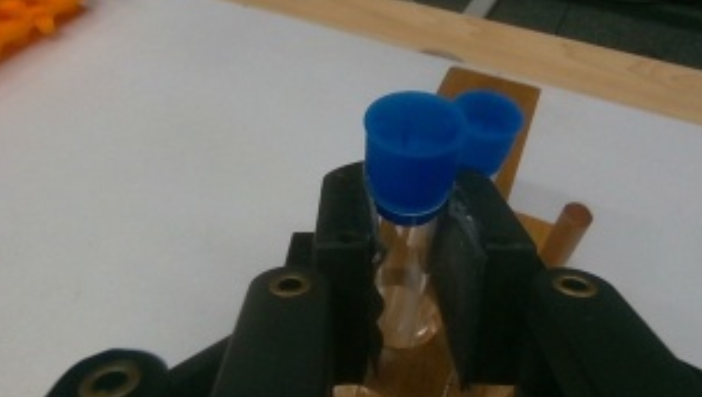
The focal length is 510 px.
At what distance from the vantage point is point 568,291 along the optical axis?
6.9 cm

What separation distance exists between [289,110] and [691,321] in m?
0.230

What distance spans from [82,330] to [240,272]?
69 millimetres

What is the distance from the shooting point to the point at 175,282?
22.9 cm

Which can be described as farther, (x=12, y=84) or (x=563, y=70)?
(x=563, y=70)

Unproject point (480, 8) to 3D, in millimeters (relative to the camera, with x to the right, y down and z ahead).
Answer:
(400, -591, 1540)

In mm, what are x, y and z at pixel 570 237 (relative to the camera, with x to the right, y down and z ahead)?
(71, 13, 164)

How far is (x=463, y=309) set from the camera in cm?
7.9

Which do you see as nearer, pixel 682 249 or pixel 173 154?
pixel 682 249

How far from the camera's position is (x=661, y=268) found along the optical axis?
233 millimetres

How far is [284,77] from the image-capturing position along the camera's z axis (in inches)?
12.85

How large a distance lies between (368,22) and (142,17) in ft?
0.574

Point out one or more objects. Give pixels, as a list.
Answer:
- clear tube (407, 240)

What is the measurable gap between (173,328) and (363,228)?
16.4 centimetres

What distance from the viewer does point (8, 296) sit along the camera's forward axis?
0.733 feet

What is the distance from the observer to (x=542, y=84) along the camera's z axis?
0.324m

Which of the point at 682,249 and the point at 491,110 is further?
the point at 682,249

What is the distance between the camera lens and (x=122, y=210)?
255mm
